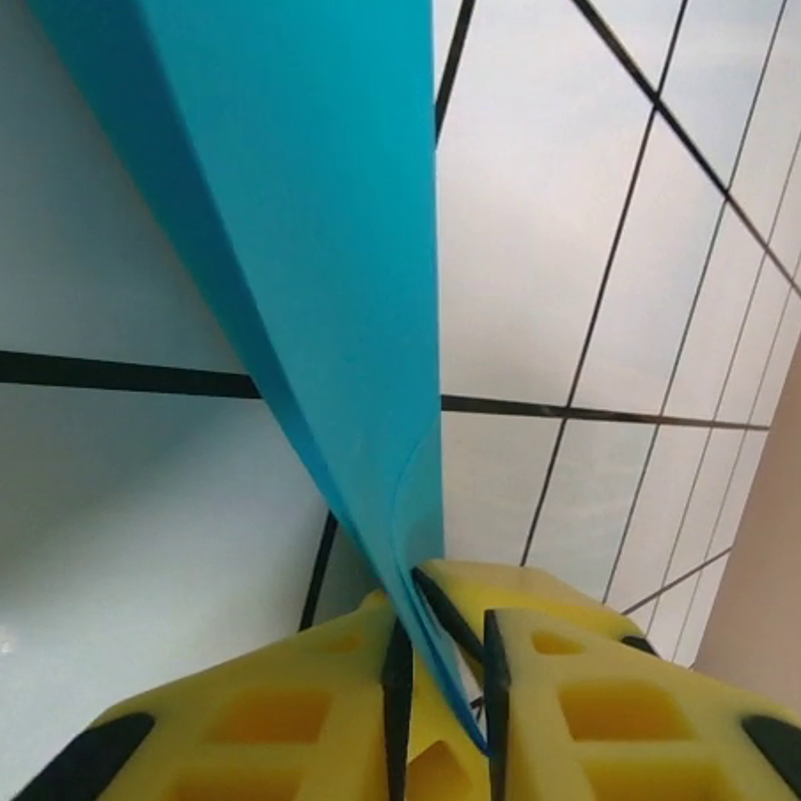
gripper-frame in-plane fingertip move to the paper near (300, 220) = Left: 2 centimeters and up: 5 centimeters.
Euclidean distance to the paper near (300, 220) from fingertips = 6 centimeters.
